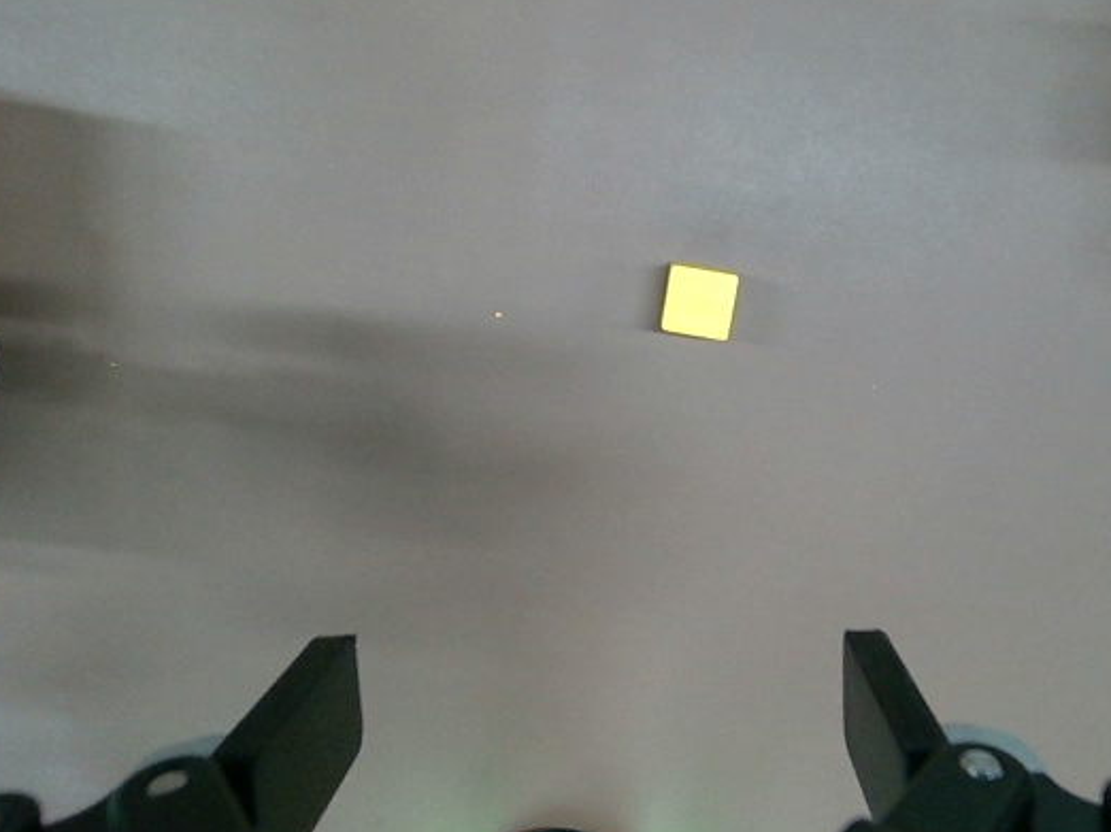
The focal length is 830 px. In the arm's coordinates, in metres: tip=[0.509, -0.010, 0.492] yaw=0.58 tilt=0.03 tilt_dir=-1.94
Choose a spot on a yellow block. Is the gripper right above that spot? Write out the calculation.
Yellow block: pixel (699, 301)
Going straight down, the gripper lands at: (651, 340)
Offset right in the image ≈ 0.037 m
Offset up in the image ≈ 0.034 m
Image right, in the arm's axes = (cos(yaw), sin(yaw)) = (cos(0.58), sin(0.58)) = (0.836, 0.548)
Image up, in the arm's axes = (-sin(yaw), cos(yaw)) = (-0.548, 0.836)
Move = offset right × image right + offset up × image up = 0.037 × (0.836, 0.548) + 0.034 × (-0.548, 0.836) = (0.012, 0.049) m
Goal = tip + move = (0.509, -0.010) + (0.012, 0.049) = (0.521, 0.039) m
Distance to move = √(0.012² + 0.049²) = 0.050 m
Lined up (within 0.02 m)? 0.050 ≥ 0.02, so no
